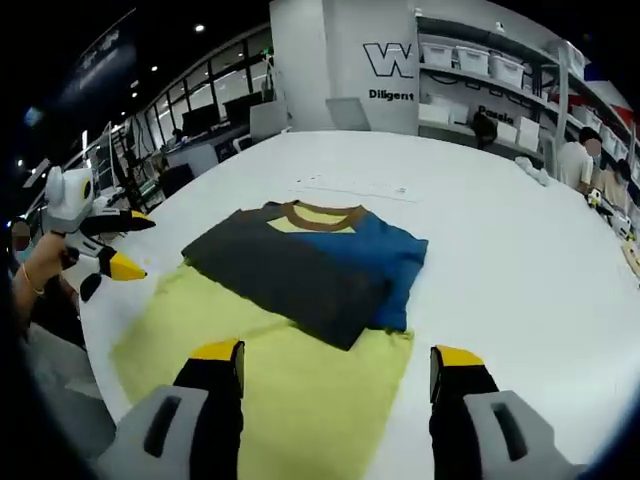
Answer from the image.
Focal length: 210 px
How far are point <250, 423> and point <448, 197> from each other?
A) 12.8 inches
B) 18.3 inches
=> B
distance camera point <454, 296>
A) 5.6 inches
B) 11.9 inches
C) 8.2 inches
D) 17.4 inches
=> C
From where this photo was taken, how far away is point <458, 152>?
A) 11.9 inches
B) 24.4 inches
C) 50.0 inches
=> B
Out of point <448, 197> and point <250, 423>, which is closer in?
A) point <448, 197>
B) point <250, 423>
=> B
